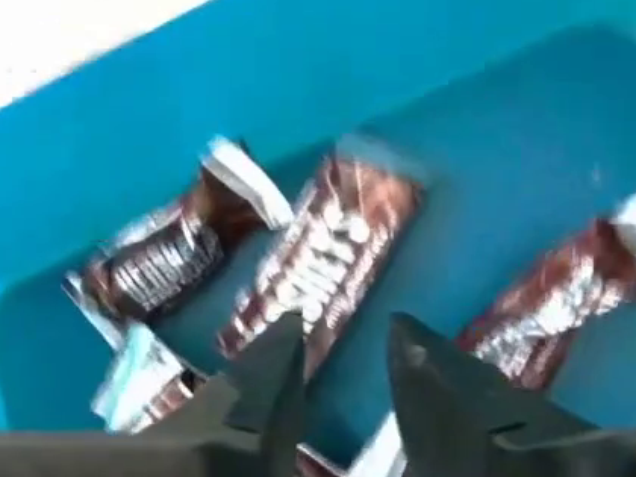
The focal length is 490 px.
> quick check: point (x=244, y=209) or point (x=279, y=376) closer to cam?
point (x=279, y=376)
> i need the depth for point (x=274, y=12)
~4.5 in
> How far is point (x=453, y=471) from me, looking through this camera?
~2.7 in
> what depth is point (x=424, y=65) at
~5.9 in
> how far point (x=424, y=65) from point (x=244, y=209)
~2.7 in
> What depth does the camera see point (x=380, y=106) at?
~6.2 in
